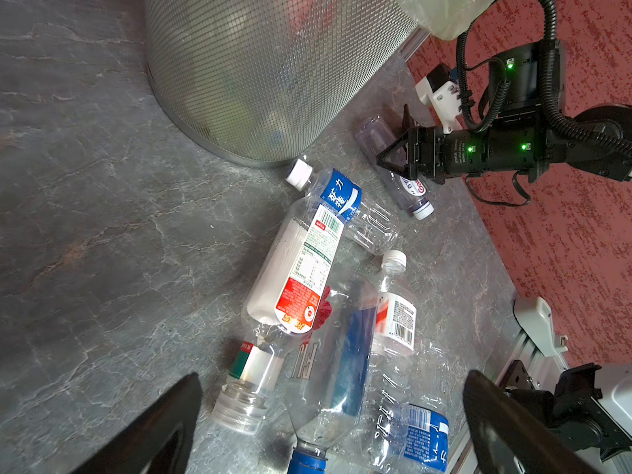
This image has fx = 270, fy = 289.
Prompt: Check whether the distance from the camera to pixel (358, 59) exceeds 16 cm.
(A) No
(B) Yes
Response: (B)

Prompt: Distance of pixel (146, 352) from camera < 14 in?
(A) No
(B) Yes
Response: (B)

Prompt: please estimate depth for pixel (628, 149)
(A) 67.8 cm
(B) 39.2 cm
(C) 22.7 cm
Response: (C)

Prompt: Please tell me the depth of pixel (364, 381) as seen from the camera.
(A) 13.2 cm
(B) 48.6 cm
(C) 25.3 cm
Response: (C)

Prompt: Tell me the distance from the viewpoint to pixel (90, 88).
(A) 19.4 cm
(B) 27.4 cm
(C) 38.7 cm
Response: (B)

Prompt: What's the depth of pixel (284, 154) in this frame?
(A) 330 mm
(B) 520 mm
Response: (A)

